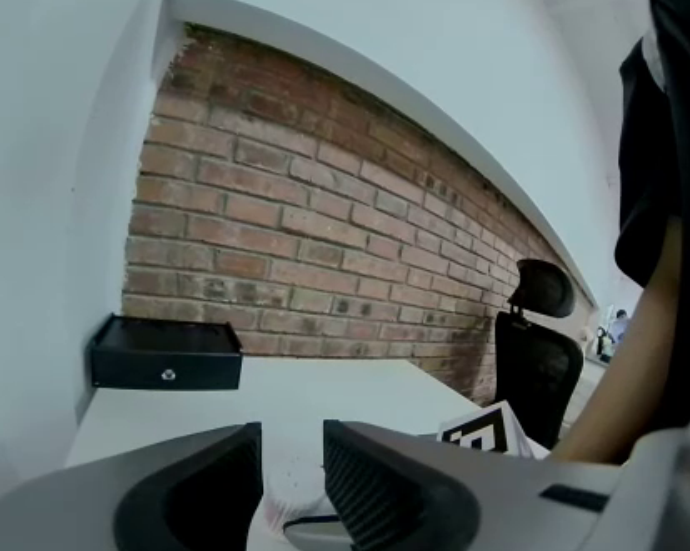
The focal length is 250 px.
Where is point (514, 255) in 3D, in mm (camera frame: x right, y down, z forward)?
(833, -108, 1174)

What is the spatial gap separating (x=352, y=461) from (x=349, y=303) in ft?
1.945

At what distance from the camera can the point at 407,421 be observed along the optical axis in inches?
17.65

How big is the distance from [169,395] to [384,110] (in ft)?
2.681

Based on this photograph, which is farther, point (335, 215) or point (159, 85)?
point (335, 215)

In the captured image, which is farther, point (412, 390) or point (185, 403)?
point (412, 390)

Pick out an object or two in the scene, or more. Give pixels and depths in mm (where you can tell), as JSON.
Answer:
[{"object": "black box", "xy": [167, 353], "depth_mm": 308}, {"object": "black office chair", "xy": [537, 337]}, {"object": "speckled white container", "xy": [287, 490]}]

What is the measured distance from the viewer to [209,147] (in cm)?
42.7

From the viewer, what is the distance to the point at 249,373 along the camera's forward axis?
18.03 inches

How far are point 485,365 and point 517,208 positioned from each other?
2.558ft

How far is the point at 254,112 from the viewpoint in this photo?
18.25 inches

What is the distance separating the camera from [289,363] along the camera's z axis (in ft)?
1.832

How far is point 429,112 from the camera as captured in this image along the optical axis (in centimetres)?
57.9

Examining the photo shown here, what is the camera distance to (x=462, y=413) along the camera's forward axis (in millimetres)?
532

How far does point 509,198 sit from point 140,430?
1.303 m

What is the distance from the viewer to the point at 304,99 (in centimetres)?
51.8

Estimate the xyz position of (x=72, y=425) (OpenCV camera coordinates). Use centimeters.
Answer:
(-35.7, 20.0, 17.8)

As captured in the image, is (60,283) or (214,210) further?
(214,210)
